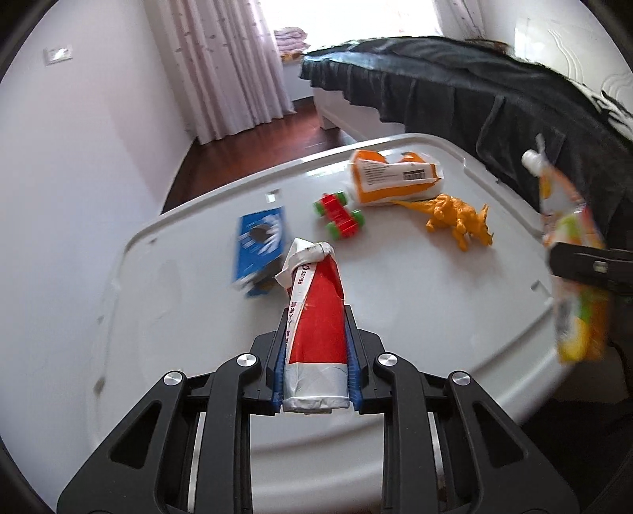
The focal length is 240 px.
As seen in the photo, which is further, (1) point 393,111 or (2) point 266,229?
(1) point 393,111

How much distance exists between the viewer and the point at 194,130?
5.268 feet

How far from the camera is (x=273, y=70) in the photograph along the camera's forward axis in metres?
1.462

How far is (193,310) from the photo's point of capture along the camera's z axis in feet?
0.789

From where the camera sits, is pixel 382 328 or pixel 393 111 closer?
pixel 382 328

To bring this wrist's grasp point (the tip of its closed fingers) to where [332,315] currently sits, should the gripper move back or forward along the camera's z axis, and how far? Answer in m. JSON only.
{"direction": "back", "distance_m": 0.034}

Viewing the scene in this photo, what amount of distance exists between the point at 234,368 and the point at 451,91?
1.610ft

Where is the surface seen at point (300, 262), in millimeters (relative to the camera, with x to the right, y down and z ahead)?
(-9, 2, 114)

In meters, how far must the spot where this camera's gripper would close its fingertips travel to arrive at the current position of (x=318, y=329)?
0.041

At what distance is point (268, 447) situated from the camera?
14.1cm

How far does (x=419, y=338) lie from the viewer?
18.0 centimetres

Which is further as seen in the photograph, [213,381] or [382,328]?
[382,328]

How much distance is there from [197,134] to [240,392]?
213.6 cm

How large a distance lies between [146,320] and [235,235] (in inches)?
6.45

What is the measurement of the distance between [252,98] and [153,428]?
205.4 centimetres

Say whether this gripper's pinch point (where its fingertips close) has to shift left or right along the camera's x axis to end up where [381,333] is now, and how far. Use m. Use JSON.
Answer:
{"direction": "right", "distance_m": 0.052}

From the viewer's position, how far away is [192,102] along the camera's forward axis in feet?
4.657

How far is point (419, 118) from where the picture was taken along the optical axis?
0.437 meters

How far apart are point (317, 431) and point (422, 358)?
0.322 feet

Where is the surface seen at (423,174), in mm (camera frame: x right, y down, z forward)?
(126, -101, 265)

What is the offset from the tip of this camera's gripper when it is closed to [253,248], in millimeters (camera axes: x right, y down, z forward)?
(-58, -42, 78)

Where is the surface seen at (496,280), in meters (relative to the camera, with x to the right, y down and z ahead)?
(0.175, 0.023, 0.193)

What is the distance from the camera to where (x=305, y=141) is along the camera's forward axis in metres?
1.373

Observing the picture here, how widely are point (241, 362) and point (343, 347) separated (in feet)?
0.126

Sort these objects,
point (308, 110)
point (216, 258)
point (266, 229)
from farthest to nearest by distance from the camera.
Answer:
point (308, 110) > point (216, 258) > point (266, 229)

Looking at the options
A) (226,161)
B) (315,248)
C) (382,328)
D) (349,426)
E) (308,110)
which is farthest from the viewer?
(308,110)

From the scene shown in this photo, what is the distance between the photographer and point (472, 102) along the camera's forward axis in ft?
0.930
